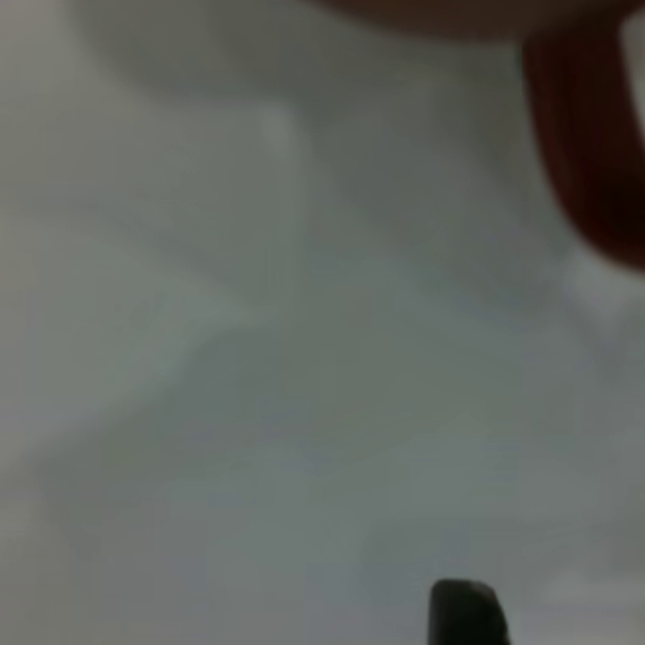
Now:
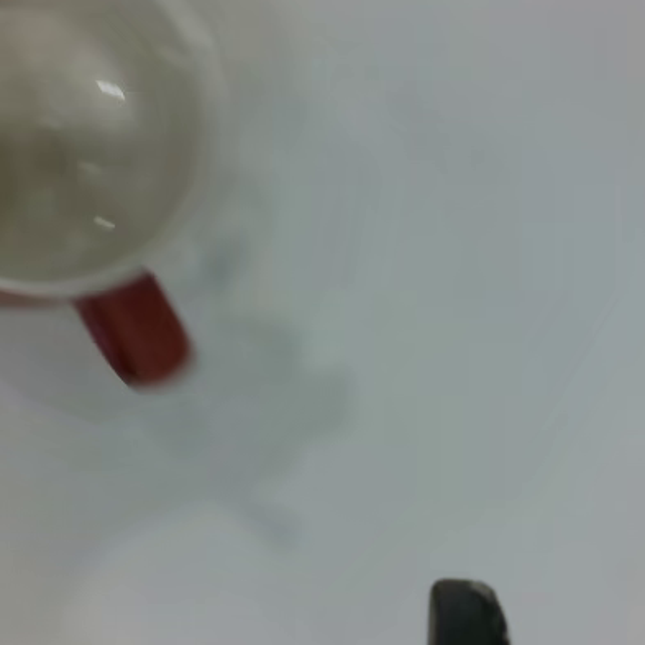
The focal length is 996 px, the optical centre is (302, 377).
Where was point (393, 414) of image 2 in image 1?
out of view
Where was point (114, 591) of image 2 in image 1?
out of view
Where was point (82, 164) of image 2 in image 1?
out of view
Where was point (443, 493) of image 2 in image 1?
out of view
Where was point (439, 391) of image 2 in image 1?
out of view
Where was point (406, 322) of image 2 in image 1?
out of view
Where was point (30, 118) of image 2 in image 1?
out of view
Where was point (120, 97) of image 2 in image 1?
out of view
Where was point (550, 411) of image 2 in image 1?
out of view
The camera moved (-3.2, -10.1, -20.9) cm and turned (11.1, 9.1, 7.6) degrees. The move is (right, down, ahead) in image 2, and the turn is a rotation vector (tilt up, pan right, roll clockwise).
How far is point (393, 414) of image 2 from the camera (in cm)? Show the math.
In image 1: out of view, so can't triangulate
Depth by eye ≈ 37.2 cm
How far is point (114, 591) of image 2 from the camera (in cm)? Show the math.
In image 1: out of view, so can't triangulate
Depth by eye ≈ 34.4 cm
